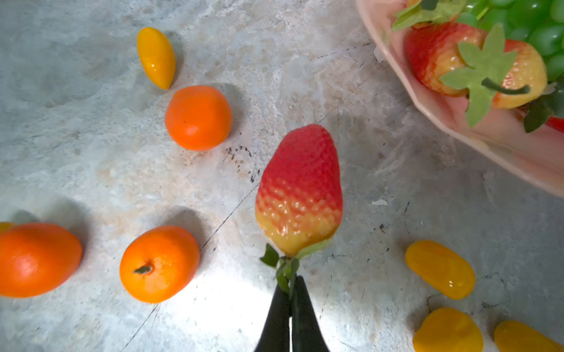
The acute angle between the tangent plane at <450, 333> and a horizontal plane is 11 degrees.
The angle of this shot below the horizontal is 83 degrees.
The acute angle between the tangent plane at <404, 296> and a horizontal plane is 0 degrees.
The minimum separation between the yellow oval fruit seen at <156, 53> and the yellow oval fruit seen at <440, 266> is 19.9 cm.
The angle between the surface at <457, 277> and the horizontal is 2 degrees.
